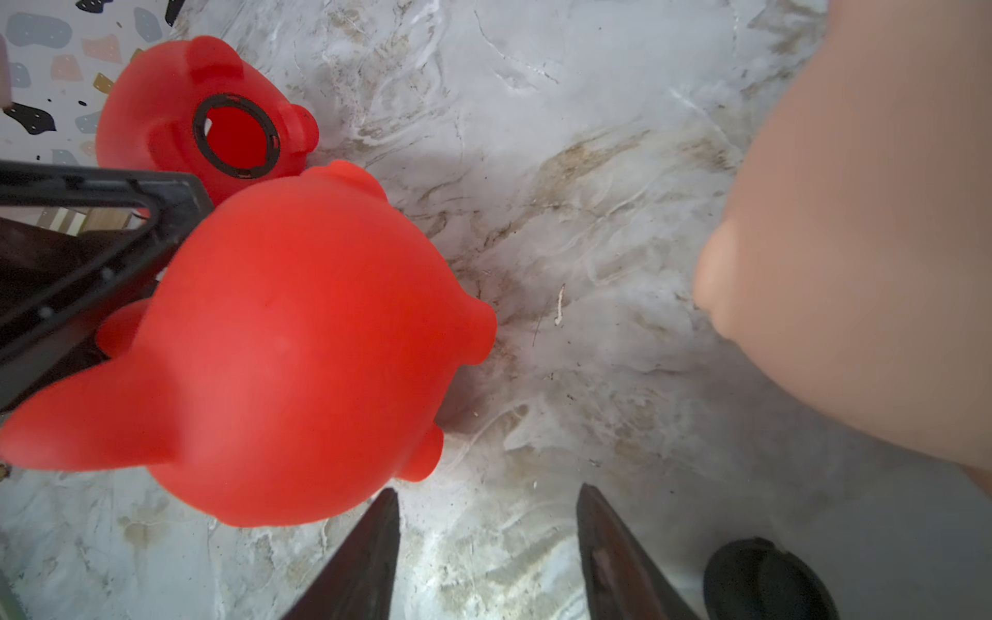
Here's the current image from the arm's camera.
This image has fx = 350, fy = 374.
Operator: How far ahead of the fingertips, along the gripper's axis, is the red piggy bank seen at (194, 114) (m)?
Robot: 0.156m.
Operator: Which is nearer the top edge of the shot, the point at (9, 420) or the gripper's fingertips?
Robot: The point at (9, 420).
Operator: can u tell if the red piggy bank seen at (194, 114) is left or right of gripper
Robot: Left.
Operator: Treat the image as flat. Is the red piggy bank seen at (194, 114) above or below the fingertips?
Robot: Above.
